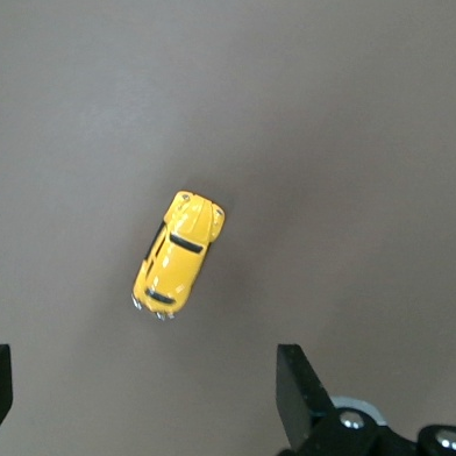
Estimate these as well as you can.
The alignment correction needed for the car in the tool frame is 2.4 centimeters right and 1.0 centimeters up.
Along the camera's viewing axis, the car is 36.7 centimeters out.
